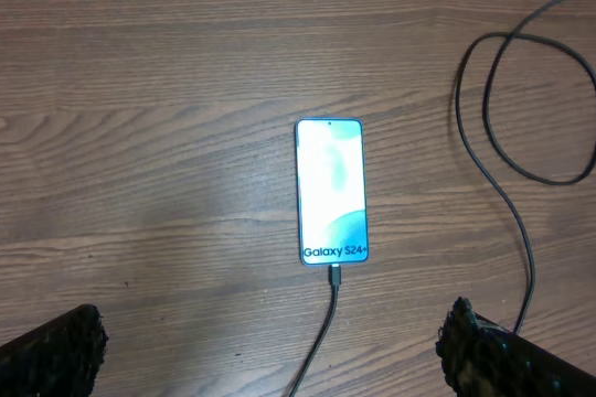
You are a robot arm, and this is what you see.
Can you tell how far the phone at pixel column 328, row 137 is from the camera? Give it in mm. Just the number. 399
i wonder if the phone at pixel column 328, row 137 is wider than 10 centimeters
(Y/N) N
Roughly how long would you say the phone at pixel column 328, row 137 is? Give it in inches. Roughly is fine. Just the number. 6
